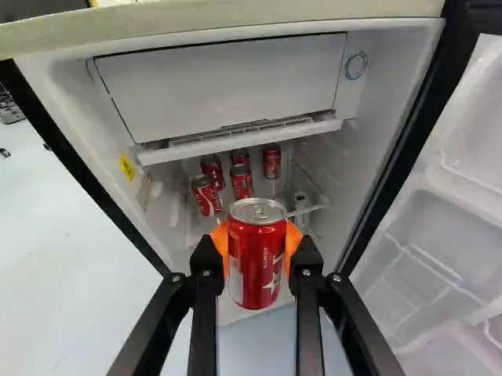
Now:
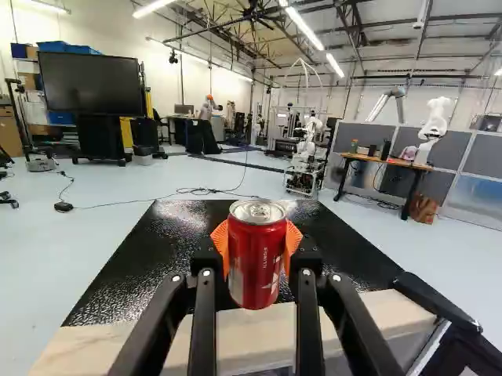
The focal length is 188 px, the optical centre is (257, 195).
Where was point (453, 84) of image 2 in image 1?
out of view
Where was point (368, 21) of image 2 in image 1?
out of view
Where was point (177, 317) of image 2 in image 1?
on the gripper
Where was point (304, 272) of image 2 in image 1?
on the gripper
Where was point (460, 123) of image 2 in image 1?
out of view
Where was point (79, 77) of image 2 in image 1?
out of view
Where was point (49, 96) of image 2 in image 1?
out of view
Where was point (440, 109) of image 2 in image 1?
out of view
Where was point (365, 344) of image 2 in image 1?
on the gripper
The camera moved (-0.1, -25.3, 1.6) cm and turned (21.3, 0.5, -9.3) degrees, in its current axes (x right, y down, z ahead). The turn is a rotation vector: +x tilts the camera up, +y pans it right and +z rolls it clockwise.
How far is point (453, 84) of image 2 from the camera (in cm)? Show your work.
In image 1: out of view, so can't triangulate
Estimated depth ≈ 582.9 cm
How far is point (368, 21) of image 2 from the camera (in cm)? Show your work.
In image 1: out of view, so can't triangulate
Estimated depth ≈ 535.3 cm
